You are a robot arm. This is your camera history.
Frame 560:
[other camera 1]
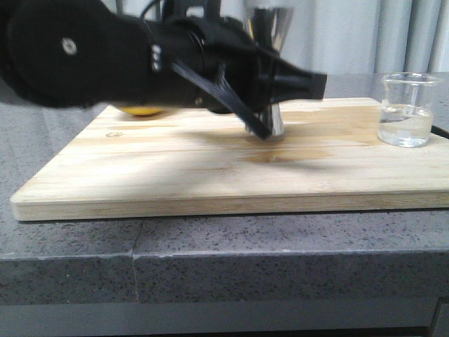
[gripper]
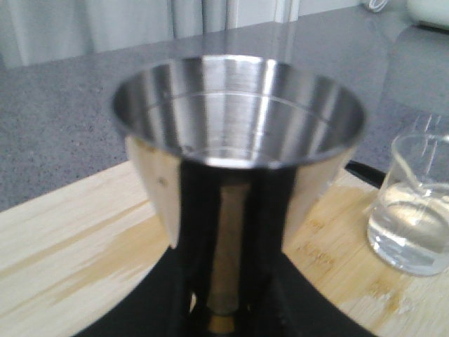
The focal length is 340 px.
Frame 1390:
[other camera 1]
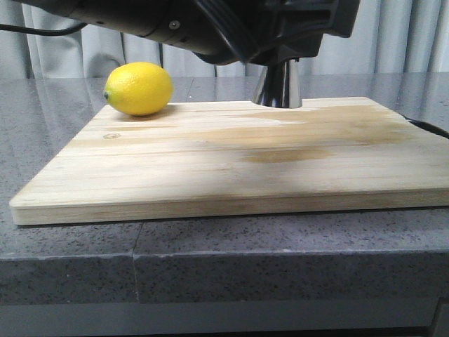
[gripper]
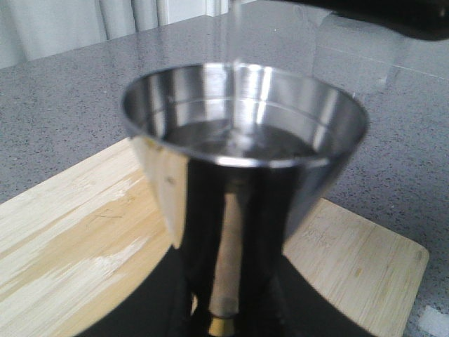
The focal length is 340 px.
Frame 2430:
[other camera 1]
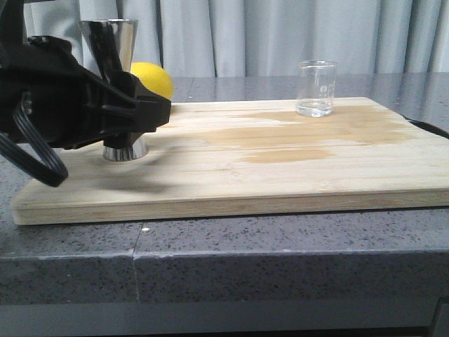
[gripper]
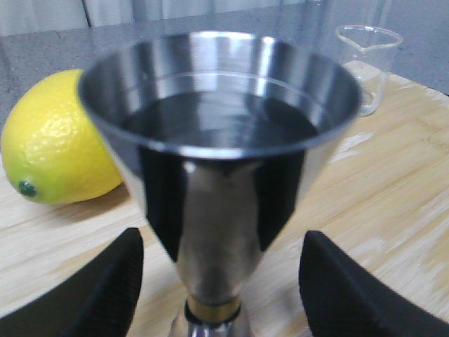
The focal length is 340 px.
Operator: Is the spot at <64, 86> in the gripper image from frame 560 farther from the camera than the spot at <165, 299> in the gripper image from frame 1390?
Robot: yes
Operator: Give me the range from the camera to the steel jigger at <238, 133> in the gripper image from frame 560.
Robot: 0.10 m
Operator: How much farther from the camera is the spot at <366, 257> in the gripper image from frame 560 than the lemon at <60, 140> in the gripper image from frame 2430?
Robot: 0.04 m
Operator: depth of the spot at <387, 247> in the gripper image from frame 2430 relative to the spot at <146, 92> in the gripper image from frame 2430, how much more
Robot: 0.11 m
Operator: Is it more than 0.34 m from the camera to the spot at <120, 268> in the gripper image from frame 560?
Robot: no
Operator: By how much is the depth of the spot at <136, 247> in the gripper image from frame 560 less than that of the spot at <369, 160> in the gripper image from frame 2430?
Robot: 0.05 m
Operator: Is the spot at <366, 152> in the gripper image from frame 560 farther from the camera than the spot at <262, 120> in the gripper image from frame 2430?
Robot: yes
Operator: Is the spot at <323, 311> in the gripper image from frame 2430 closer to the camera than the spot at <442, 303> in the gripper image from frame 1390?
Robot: yes
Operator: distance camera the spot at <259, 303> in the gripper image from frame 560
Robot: 0.08 m
